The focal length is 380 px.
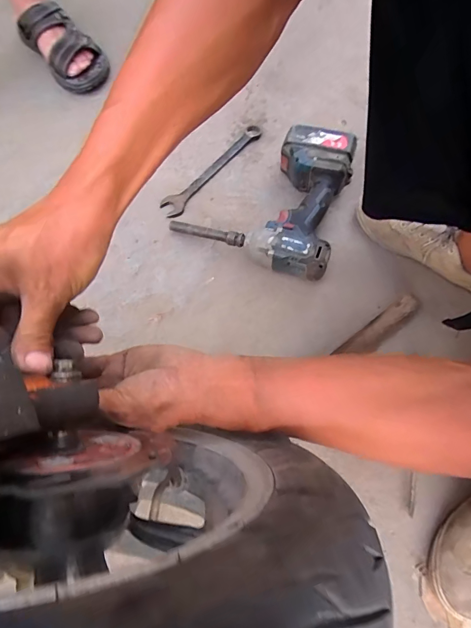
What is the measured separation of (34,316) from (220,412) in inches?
6.22

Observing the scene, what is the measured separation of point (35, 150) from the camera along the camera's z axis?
2.257 ft

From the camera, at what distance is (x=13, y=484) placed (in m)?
0.177

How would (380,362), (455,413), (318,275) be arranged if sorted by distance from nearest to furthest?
1. (455,413)
2. (380,362)
3. (318,275)

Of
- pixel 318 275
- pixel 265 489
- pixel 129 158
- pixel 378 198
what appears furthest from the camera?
pixel 318 275

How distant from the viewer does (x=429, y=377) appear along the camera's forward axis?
12.06 inches

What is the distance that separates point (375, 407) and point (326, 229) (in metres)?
0.389

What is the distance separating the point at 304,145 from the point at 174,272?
0.947 feet

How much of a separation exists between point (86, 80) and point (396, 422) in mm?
804

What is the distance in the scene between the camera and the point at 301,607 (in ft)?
0.403

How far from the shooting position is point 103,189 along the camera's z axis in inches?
9.87

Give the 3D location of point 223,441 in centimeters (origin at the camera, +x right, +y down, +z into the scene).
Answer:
(-1.0, 10.9, 32.5)

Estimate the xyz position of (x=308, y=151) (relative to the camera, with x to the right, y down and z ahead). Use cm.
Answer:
(11.5, -25.6, 60.5)

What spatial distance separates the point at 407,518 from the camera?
477mm

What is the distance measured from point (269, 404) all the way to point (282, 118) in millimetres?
628

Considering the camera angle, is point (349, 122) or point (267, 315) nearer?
point (267, 315)

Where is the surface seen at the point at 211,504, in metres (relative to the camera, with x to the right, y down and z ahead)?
(-0.019, 0.147, 0.292)

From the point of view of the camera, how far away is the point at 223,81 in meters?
0.289

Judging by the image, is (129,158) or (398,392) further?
(398,392)

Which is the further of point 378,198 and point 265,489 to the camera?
point 378,198

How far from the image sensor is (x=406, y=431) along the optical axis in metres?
0.287

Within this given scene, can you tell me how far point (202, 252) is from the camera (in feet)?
2.046

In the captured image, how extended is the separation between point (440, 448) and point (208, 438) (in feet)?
0.599
